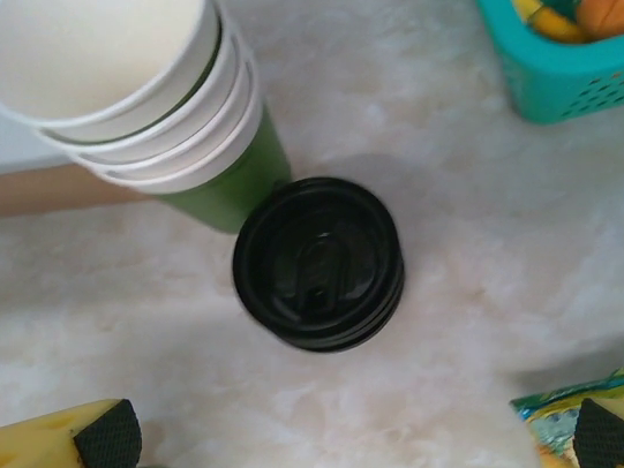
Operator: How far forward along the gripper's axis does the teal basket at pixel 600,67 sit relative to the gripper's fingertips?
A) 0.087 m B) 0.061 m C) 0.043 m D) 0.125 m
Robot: D)
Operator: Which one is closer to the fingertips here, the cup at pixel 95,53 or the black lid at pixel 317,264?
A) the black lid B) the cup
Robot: A)
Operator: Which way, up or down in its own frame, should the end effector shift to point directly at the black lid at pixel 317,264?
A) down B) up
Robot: A)
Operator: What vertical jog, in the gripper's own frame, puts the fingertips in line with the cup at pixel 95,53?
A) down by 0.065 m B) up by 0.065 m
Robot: B)
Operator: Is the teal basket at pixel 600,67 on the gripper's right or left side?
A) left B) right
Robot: B)
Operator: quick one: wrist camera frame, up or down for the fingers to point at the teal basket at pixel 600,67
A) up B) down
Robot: A)
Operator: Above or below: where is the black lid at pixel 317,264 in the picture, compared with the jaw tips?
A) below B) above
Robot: B)
